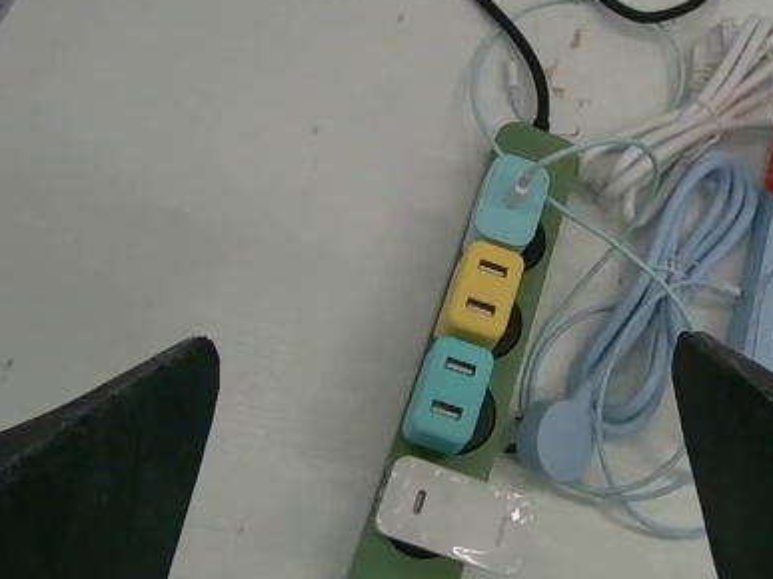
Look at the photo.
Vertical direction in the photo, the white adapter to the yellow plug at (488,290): up.
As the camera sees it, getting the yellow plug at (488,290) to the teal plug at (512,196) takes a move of 1.0 cm right, 3.9 cm up and 1.2 cm forward.
